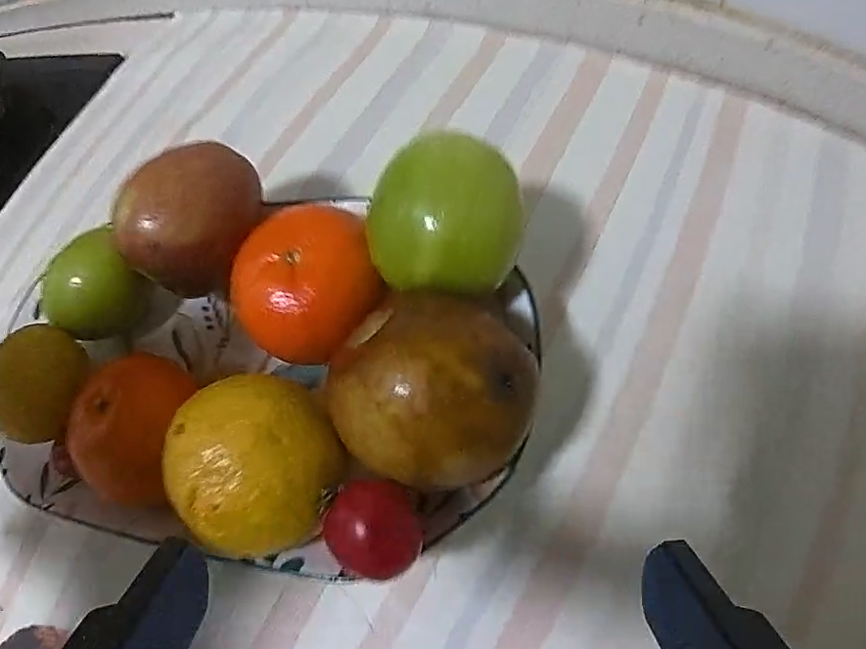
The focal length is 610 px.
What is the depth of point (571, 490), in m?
0.217
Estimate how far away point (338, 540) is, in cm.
17.9
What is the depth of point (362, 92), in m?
0.323
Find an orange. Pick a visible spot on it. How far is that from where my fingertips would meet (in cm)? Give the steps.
Where the fingertips would meet: pixel (426, 549), depth ~ 12.9 cm
Orange: pixel (304, 280), depth ~ 21.0 cm
Ahead = object depth - fingertip depth = 21.0 - 12.9 = 8.1 cm
Right of the fingertips ~ -4.3 cm
Down from the fingertips ~ -7.3 cm
Straight-line distance = sqrt(ahead**2 + right**2 + down**2) = sqrt(8.1**2 + (-4.3)**2 + (-7.3)**2) = 11.7 cm
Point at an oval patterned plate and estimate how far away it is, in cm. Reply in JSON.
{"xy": [195, 332], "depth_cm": 27.1}
